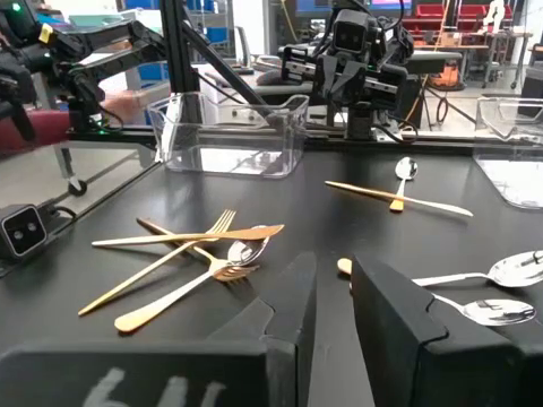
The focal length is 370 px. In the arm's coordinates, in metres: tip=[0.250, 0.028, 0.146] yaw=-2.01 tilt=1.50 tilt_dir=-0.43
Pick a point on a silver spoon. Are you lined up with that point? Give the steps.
Silver spoon: pixel (525, 269)
Where the gripper would land if it went straight down: below the image
Error right in the image ≈ 0.195 m
Error up in the image ≈ 0.193 m
Image right, in the arm's axes = (cos(yaw), sin(yaw)) = (cos(-2.01), sin(-2.01)) = (-0.425, -0.905)
Image up, in the arm's axes = (-sin(yaw), cos(yaw)) = (0.905, -0.425)
Move = error right × image right + error up × image up = 0.195 × (-0.425, -0.905) + 0.193 × (0.905, -0.425) = (0.092, -0.259) m
New position = tip + move = (0.250, 0.028) + (0.092, -0.259) = (0.342, -0.231) m
Distance to move = √(0.092² + (-0.259)²) = 0.275 m
Lined up (within 0.02 m)? 0.275 ≥ 0.02, so no
